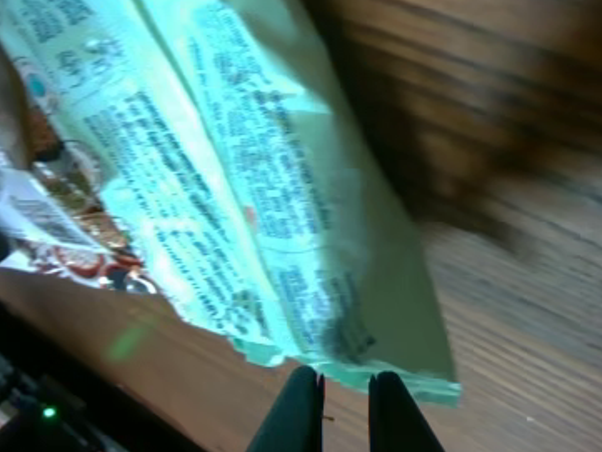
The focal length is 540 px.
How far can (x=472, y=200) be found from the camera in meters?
0.103

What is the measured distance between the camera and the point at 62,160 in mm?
144

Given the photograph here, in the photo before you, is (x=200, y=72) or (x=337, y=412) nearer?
(x=200, y=72)

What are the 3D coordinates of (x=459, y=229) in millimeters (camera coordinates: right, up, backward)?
(33, -1, -110)

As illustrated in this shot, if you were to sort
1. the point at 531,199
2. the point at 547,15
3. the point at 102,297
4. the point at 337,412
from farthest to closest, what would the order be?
1. the point at 102,297
2. the point at 337,412
3. the point at 531,199
4. the point at 547,15

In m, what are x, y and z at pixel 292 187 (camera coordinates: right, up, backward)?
(-0.001, 0.006, -0.091)

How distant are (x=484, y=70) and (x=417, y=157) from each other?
0.081 ft

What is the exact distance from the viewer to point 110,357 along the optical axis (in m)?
0.367

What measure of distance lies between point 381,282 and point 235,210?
0.103 feet

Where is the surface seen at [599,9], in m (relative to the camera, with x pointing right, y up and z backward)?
(0.041, 0.030, -0.068)

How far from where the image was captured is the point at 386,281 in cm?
9.9

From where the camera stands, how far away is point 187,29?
8.7 centimetres

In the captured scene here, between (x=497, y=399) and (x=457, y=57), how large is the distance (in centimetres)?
9.6

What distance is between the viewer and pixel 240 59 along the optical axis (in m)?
0.084

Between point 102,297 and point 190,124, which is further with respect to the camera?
point 102,297

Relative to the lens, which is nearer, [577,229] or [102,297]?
[577,229]

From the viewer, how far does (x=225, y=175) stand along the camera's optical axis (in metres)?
0.103

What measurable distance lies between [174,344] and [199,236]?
0.540 feet

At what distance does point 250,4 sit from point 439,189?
5.1 centimetres

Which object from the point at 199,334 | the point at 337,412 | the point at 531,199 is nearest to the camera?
the point at 531,199

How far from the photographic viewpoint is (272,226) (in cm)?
9.7

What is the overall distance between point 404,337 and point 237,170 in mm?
43

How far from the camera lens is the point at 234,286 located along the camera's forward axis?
0.411 feet
